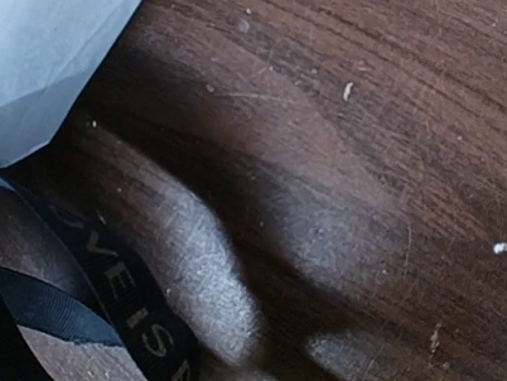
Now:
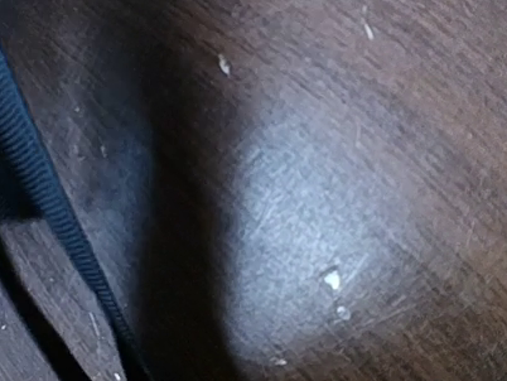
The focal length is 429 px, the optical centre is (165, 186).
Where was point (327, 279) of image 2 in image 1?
out of view
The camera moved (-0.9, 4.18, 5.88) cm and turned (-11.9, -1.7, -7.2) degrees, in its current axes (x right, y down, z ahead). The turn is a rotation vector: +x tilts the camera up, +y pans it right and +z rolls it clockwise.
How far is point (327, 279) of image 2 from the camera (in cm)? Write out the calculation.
Match in image 1: out of view, so can't triangulate
Estimated depth ~ 6.7 cm
